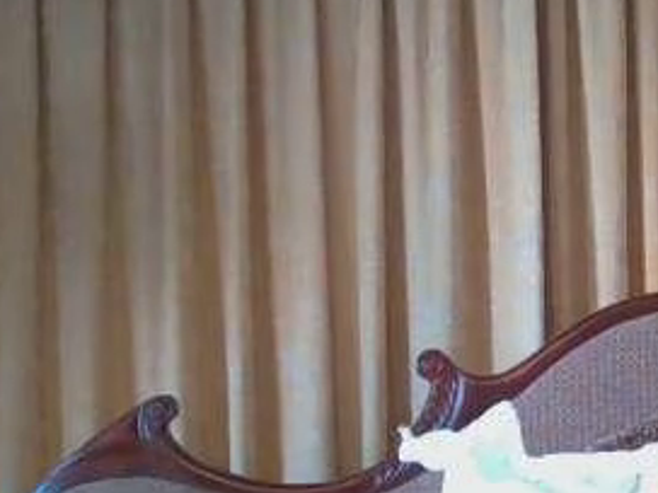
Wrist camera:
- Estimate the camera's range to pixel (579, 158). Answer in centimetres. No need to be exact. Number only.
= 240
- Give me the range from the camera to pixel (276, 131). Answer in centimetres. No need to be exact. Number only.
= 251
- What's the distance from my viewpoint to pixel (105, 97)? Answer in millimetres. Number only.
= 2595
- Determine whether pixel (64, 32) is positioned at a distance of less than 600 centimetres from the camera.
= Yep
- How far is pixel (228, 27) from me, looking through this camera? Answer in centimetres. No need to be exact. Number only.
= 255
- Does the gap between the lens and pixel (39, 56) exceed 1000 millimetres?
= Yep
